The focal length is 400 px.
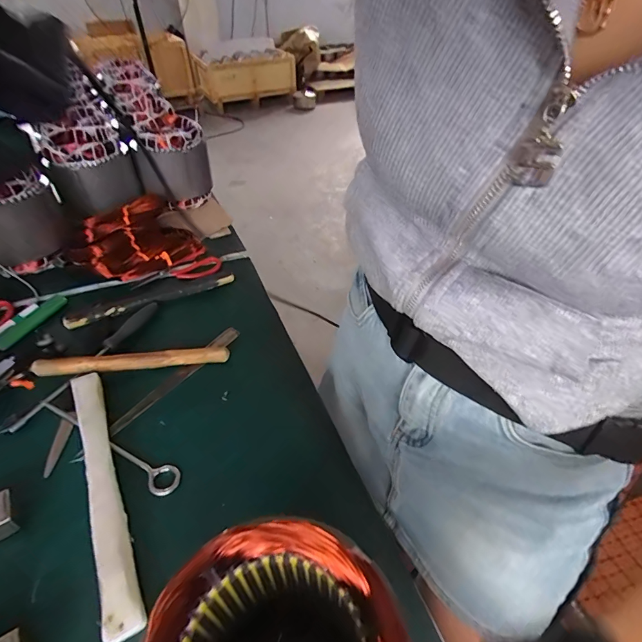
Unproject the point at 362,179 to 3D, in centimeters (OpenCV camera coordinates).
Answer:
(3.0, -10.4, 29.6)

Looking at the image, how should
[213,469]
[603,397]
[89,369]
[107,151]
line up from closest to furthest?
1. [603,397]
2. [213,469]
3. [89,369]
4. [107,151]

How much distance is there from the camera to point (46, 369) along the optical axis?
1.698ft

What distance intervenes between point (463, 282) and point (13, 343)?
2.118 feet

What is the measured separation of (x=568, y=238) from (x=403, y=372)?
214 millimetres

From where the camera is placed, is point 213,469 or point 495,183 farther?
point 213,469

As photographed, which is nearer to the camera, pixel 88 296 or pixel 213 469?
pixel 213 469

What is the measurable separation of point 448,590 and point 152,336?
50.2cm

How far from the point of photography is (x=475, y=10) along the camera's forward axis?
153mm

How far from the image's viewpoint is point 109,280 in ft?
2.253

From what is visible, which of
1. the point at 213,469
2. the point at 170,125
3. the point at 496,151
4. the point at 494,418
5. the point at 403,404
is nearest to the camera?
the point at 496,151

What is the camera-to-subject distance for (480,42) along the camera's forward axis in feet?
0.514

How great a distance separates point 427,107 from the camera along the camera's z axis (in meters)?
0.179

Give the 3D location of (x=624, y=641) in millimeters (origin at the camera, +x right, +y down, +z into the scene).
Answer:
(147, 156, 196)

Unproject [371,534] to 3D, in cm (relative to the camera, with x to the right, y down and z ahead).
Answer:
(6.1, 25.9, 49.0)

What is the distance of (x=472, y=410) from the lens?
1.078ft

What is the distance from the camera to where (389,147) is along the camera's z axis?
20.4 centimetres

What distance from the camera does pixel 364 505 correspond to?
51.5 centimetres

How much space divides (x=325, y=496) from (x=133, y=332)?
1.177 feet

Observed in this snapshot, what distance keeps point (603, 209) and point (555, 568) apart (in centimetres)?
39.5

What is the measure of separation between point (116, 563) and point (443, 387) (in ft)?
1.108

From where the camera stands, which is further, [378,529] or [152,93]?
[152,93]

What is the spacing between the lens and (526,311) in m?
0.242
